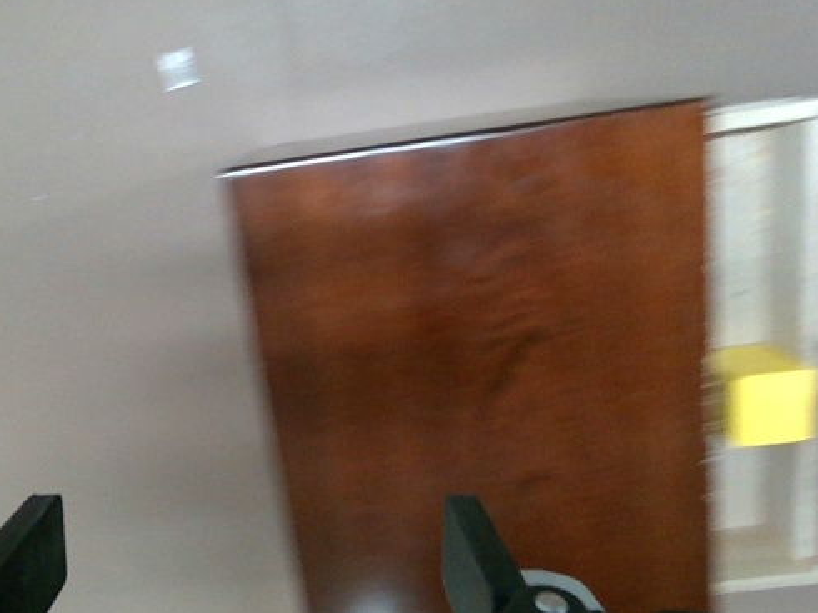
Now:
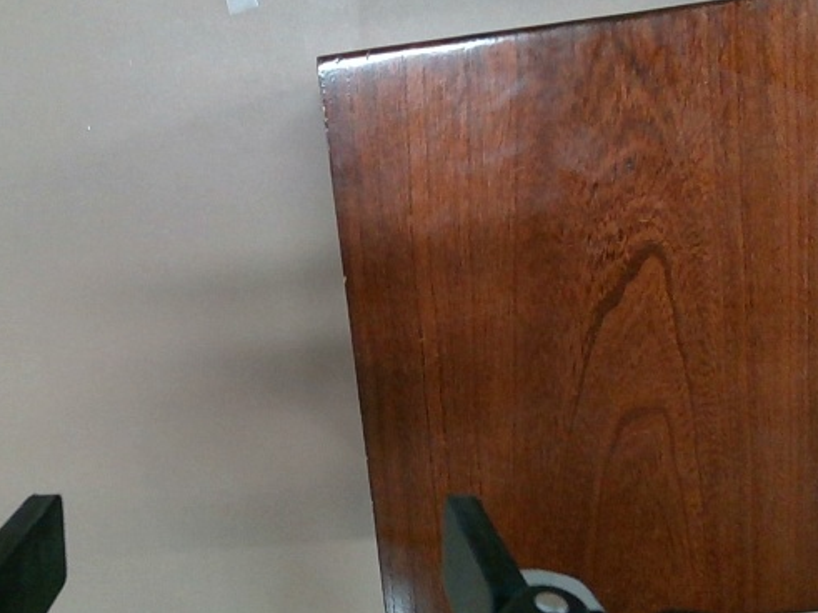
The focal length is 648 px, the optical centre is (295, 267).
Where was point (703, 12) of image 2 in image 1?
[572, 126]
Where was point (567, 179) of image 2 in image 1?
[455, 274]
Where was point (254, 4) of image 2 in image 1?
[190, 80]
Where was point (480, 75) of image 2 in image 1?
[372, 184]
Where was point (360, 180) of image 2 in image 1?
[267, 278]
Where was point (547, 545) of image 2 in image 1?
hidden
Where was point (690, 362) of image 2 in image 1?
[575, 435]
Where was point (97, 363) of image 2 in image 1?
[53, 416]
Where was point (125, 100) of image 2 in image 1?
[72, 170]
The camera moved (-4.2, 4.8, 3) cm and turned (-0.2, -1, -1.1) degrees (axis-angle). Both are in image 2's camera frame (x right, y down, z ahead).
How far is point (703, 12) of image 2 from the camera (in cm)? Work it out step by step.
Match in image 1: (572, 126)
Lens distortion: small
Without the rotation = (572, 126) rotated by (0.2, 1, 1.1) degrees = (588, 128)
Parallax in y = 128 - 12 = 116 px
Pixels from centre = 128 - 267 = -139 px
Depth = (focal length · move down - pixels from centre · move ahead) / parallax = (648 · 4.8 - (-139) · 3) / 116 = (3110.4 - (-417)) / 116 = 3527.4 / 116 = 30.4 cm
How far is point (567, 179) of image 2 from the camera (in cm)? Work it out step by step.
Match in image 1: (455, 274)
Lens distortion: small
Without the rotation = (455, 274) rotated by (0.2, 1, 1.1) degrees = (467, 275)
Parallax in x = 467 - 567 = -100 px
Pixels from centre = 467 - 295 = 172 px
Depth = (focal length · move right - pixels from centre · move ahead) / parallax = (648 · (-4.2) - 172 · 3) / (-100) = (-2721.6 - 516) / (-100) = -3237.6 / (-100) = 32.4 cm
